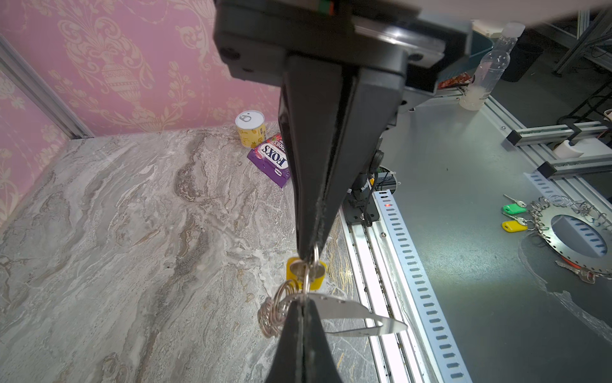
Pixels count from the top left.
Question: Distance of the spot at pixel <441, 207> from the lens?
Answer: Around 0.468 metres.

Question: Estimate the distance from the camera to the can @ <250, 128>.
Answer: Roughly 0.535 metres.

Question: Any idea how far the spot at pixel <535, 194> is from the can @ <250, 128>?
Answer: ~0.674 metres

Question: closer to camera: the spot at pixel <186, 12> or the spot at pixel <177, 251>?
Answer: The spot at pixel <177, 251>, I think.

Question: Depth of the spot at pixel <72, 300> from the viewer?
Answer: Estimated at 0.371 metres.

